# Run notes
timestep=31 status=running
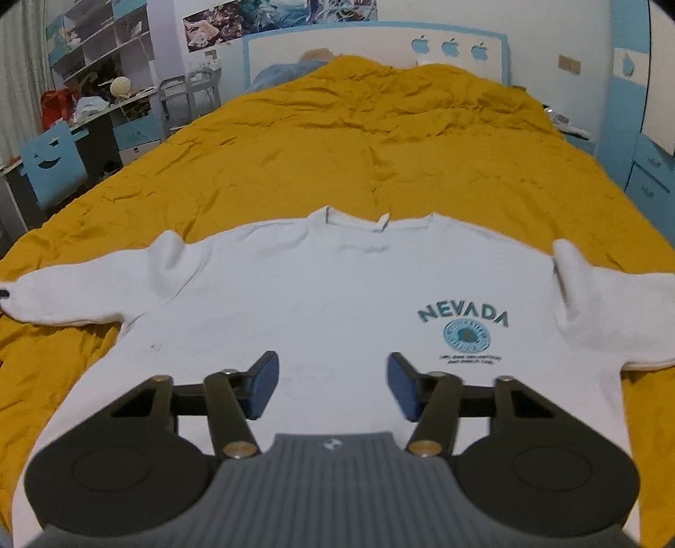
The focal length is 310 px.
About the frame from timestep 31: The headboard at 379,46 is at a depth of 1.379 m.
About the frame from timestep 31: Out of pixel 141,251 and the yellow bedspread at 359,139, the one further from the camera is the yellow bedspread at 359,139.
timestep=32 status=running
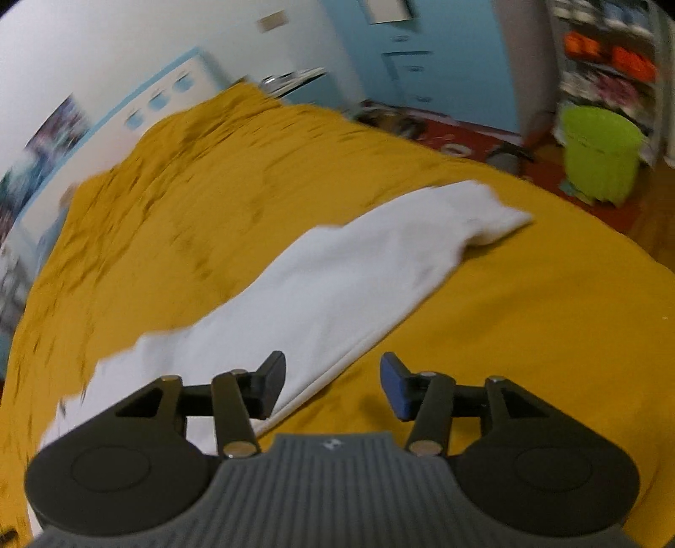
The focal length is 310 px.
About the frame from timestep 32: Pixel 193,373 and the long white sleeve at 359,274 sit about 0.188 m from each other.
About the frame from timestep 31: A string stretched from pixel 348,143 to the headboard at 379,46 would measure 1.186 m.
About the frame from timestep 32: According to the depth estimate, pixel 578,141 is 0.720 m from the camera.
